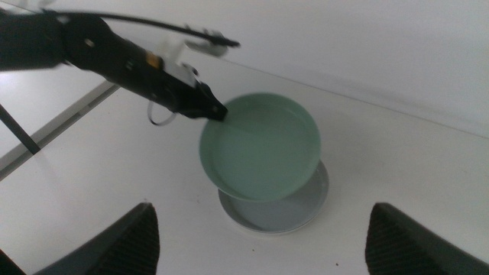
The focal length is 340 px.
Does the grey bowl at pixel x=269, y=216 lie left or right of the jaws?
right
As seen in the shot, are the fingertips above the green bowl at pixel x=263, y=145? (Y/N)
N
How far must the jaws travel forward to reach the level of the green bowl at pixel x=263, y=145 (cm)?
37.8 centimeters
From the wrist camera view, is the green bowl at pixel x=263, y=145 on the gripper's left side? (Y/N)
N
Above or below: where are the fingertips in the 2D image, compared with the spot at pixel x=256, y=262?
above
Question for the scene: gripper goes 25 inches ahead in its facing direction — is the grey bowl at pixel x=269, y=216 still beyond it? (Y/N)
N
